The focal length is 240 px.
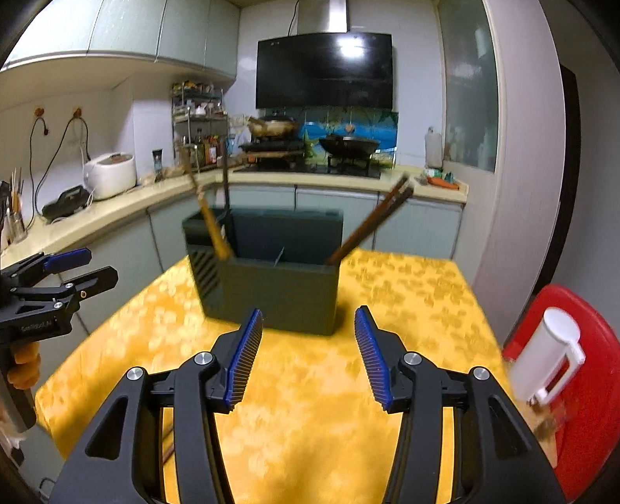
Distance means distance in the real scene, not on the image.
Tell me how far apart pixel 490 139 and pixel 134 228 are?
131.9 cm

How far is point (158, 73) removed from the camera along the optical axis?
864 millimetres

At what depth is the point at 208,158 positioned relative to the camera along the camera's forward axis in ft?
4.422

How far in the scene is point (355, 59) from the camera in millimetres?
1044

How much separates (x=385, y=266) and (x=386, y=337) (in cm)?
44.8

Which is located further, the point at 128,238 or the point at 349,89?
the point at 349,89

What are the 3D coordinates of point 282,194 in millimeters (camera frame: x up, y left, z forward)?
(260, 125, 1076)

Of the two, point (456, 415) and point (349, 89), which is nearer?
point (456, 415)

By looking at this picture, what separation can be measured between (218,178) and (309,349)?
106.1 centimetres

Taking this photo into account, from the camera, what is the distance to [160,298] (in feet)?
1.287

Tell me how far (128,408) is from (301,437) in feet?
0.693

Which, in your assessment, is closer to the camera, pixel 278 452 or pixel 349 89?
pixel 278 452

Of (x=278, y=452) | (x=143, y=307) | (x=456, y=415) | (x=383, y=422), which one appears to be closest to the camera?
(x=456, y=415)

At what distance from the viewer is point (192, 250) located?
0.986 ft

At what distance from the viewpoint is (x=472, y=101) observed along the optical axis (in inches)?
27.99

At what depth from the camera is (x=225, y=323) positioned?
350 millimetres

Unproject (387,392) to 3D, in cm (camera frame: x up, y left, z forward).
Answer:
(-4.5, -2.5, 6.5)

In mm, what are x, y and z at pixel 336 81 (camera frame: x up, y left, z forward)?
(992, -157, 1139)

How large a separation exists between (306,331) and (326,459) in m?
0.185

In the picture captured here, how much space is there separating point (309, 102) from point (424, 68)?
78.9cm

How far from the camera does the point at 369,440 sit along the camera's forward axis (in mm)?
186

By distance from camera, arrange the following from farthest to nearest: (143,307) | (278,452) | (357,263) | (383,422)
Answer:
(357,263) > (143,307) > (383,422) > (278,452)

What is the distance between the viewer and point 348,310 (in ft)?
1.263
